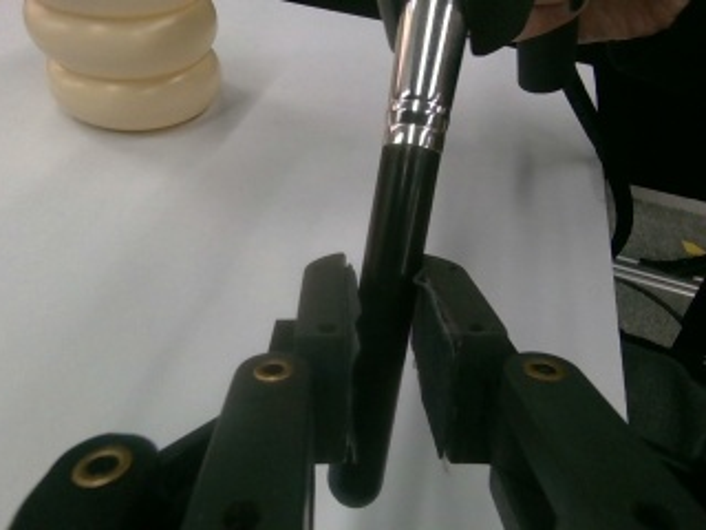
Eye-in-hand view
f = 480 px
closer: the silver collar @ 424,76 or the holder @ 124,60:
silver collar
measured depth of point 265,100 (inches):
13.0
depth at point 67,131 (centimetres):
27.5
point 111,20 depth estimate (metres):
0.235
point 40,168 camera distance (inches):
9.8
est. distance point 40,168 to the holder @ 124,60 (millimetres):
73
